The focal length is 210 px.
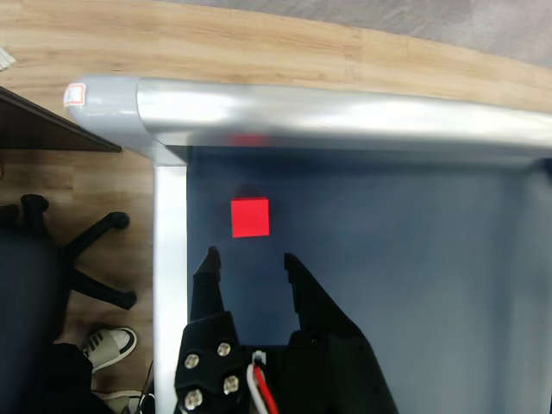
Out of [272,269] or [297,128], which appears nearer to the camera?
[297,128]

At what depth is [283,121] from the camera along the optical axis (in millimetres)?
105

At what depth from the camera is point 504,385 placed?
0.245 metres

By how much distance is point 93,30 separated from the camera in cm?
73.6

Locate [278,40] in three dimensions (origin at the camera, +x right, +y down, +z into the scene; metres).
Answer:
(0.033, -0.664, 0.840)

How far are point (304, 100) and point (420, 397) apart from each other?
0.323m

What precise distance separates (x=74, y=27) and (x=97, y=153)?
44.2cm

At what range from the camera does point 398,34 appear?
0.927 m

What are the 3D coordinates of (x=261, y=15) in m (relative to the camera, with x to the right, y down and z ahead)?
(-0.032, -0.760, 0.833)

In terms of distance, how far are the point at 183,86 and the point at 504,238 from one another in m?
0.360

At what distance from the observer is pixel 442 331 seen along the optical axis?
0.233 metres

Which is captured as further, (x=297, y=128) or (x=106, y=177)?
(x=106, y=177)

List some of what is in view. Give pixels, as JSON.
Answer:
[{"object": "red cube", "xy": [251, 218]}]

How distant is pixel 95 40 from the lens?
2.418 ft

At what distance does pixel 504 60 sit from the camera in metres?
1.030

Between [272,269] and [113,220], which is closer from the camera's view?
[272,269]

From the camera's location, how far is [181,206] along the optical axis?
0.593 ft

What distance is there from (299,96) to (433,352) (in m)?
0.298
